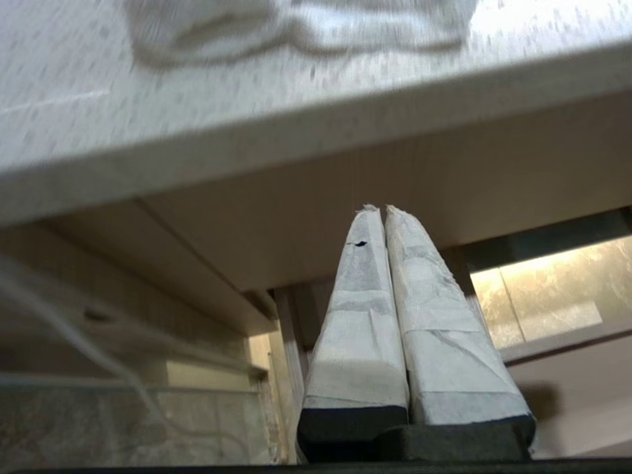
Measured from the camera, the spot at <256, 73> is 0.18 meters away.
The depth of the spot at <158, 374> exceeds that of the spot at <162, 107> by 0.28 meters.
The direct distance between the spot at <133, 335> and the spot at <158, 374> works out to 0.10 meters.
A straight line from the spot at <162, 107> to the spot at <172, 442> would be 0.41 meters long.
